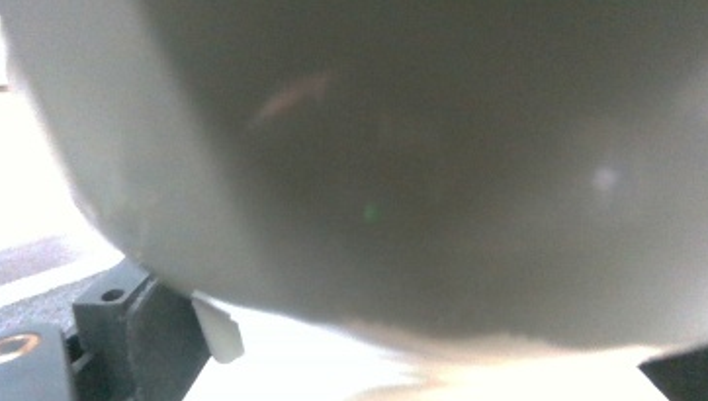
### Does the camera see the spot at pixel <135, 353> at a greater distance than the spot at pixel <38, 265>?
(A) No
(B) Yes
(A)

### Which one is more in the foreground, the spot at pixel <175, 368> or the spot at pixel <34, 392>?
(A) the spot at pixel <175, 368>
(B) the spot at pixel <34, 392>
(B)

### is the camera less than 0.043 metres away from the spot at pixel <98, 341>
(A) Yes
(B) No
(B)

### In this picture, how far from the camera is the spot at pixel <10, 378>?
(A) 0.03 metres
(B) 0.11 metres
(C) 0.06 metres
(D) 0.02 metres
(C)

